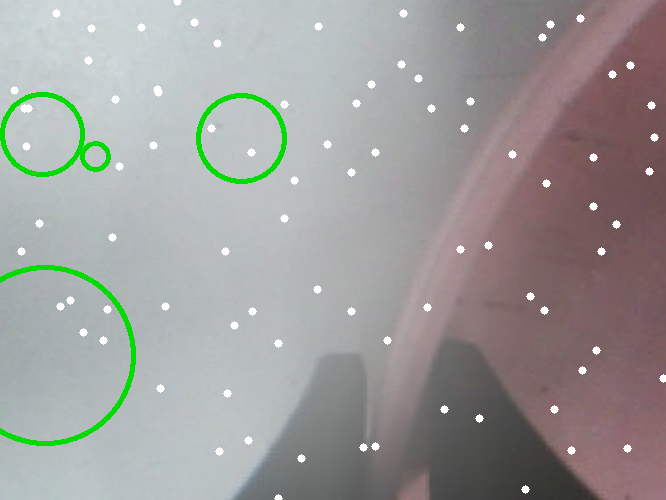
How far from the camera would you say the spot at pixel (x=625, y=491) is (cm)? roughly 13.0cm
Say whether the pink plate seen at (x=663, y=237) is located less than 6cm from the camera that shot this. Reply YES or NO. NO
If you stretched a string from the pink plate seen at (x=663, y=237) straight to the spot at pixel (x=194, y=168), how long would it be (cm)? roughly 6.3cm
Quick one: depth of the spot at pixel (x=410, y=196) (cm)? roughly 12.1cm
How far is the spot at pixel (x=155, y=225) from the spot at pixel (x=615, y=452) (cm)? roughly 7.2cm
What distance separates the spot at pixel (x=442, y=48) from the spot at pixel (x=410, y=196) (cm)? roughly 2.1cm
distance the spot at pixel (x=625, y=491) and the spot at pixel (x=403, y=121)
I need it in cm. roughly 6.3cm
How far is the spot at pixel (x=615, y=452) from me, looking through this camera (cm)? roughly 12.8cm
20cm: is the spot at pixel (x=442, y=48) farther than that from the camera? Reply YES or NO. NO
